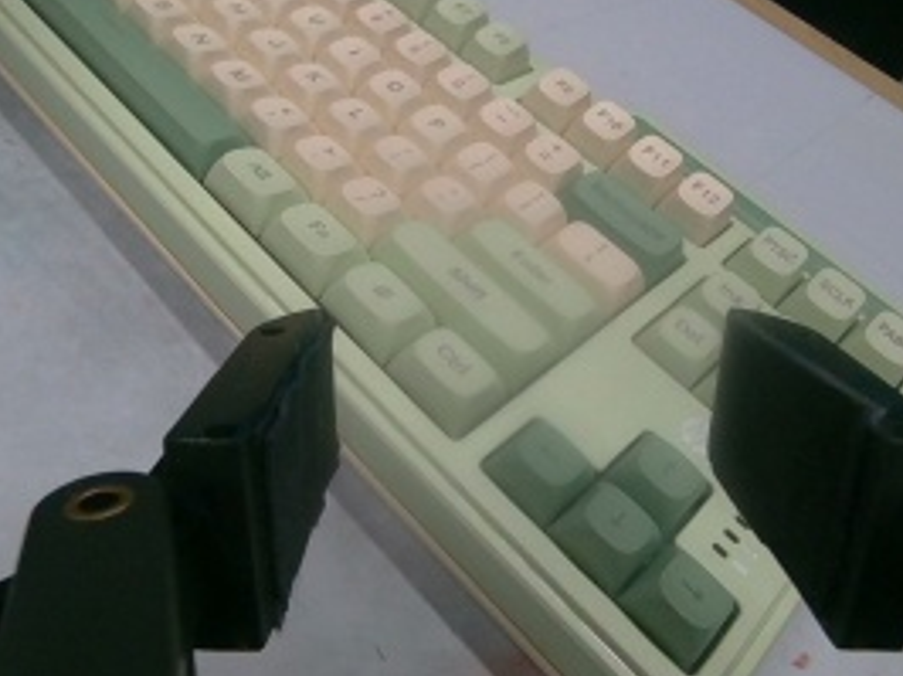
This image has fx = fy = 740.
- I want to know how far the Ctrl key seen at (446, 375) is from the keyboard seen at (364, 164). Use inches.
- roughly 2.9 in
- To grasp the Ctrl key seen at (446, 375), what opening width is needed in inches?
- roughly 0.8 in
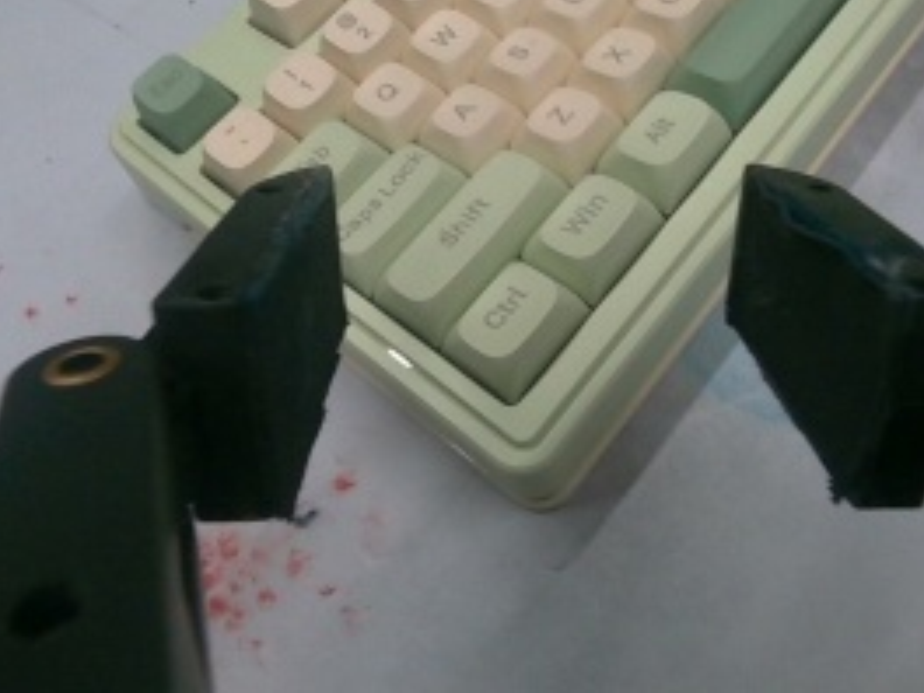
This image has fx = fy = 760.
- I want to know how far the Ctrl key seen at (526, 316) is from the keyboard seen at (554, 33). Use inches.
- roughly 2.8 in
